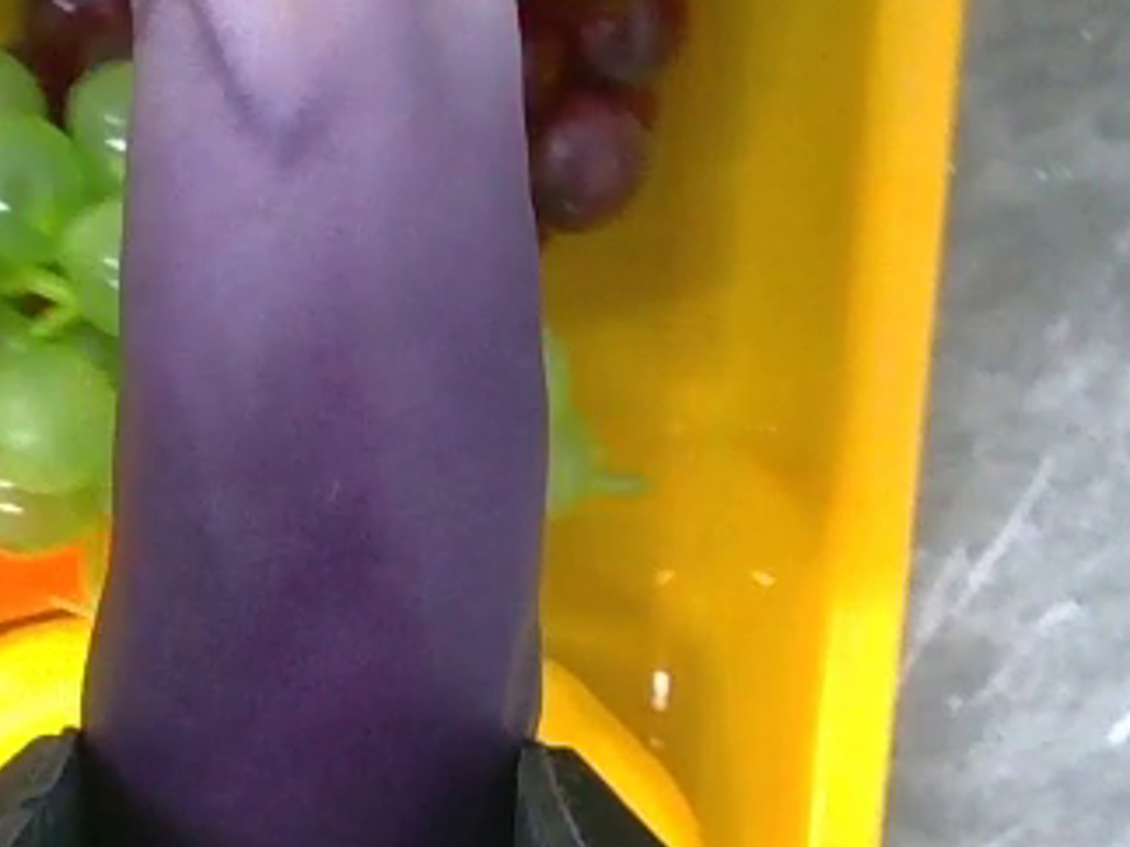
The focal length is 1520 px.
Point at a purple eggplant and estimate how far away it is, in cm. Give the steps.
Location: (316, 621)
Endpoints: (110, 578), (532, 606)
Apparent size = √((532 - 110)² + (606 - 578)²) = 423 px
Physical size ≈ 3.8 cm
Distance = focal length · physical size / apparent size = 1520 · 3.8 / 423 = 13.7 cm
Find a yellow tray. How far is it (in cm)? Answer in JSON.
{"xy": [739, 313], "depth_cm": 24.7}
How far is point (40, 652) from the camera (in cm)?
23.8
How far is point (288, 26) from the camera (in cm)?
11.4
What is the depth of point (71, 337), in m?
0.198
